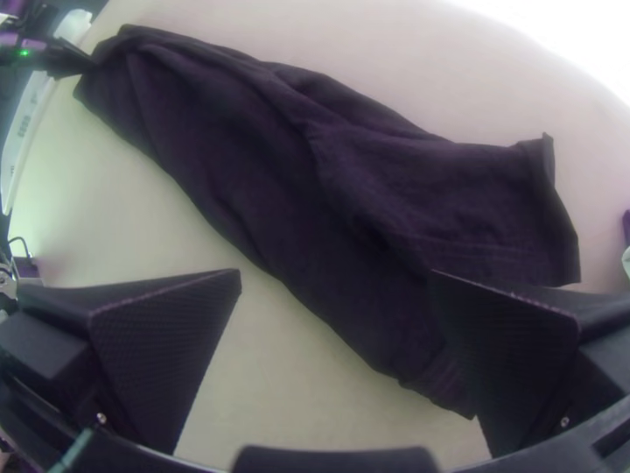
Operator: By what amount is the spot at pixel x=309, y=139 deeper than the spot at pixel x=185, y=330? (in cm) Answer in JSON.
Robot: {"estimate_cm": 15.8}
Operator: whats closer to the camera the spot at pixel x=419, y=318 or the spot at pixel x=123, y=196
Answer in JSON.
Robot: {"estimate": "spot at pixel x=419, y=318"}
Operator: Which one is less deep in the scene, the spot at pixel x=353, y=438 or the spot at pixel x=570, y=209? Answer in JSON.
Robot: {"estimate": "spot at pixel x=570, y=209"}
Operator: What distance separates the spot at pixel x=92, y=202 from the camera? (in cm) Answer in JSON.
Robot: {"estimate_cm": 33.6}
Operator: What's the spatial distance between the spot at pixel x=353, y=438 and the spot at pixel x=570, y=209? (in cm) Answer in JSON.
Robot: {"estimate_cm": 28.6}
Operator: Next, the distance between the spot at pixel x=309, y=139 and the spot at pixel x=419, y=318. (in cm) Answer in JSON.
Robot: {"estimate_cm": 15.9}
